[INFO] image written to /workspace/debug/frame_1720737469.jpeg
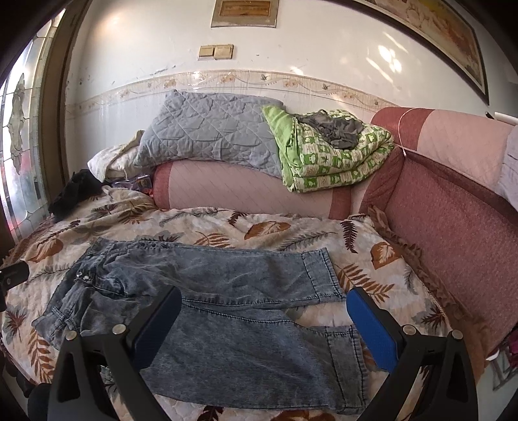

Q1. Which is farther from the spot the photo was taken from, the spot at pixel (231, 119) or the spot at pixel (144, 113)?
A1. spot at pixel (144, 113)

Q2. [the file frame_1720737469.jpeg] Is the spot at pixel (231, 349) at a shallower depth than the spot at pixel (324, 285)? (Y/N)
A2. Y

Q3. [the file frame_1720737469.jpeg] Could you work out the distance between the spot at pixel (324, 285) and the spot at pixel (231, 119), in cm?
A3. 63.9

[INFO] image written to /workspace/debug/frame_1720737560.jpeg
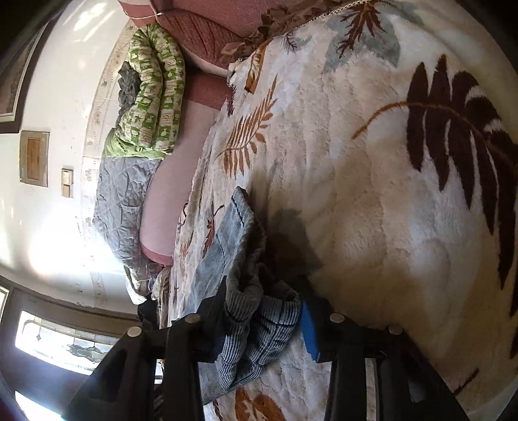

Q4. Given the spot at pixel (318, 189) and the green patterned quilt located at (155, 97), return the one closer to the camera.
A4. spot at pixel (318, 189)

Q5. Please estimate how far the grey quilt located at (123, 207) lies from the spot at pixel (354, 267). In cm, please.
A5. 79.1

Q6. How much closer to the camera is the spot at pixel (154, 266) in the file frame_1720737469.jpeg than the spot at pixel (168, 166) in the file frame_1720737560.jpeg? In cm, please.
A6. 20.9

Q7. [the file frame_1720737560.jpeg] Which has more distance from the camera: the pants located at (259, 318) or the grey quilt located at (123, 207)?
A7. grey quilt

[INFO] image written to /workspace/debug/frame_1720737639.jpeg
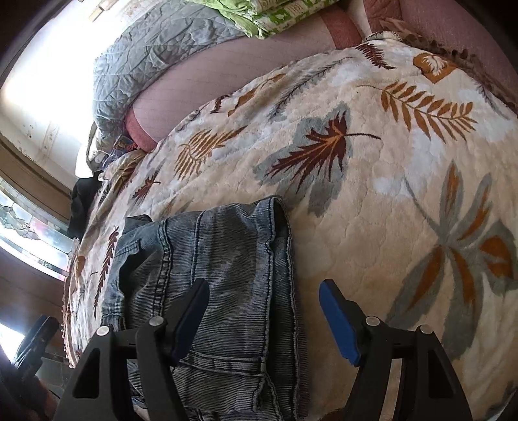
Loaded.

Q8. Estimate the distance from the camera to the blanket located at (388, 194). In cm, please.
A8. 14.1

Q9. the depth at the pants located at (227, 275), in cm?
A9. 14.8

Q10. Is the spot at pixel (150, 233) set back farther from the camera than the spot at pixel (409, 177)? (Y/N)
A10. Y

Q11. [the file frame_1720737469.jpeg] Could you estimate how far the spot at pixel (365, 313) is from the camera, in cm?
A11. 8.4

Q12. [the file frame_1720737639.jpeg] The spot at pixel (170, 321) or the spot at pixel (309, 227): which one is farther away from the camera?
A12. spot at pixel (309, 227)

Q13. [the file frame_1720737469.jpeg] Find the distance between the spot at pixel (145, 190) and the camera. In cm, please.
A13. 70.5

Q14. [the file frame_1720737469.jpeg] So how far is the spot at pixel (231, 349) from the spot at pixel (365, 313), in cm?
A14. 25.0

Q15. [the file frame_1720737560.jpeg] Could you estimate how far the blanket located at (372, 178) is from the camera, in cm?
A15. 8.6

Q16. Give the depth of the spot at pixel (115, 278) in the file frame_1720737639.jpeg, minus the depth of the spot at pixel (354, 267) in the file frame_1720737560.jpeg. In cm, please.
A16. 7.3

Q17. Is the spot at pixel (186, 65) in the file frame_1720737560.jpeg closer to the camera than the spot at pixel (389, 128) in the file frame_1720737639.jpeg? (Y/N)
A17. N

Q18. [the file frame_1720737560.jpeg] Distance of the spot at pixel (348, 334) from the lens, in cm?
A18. 6.4

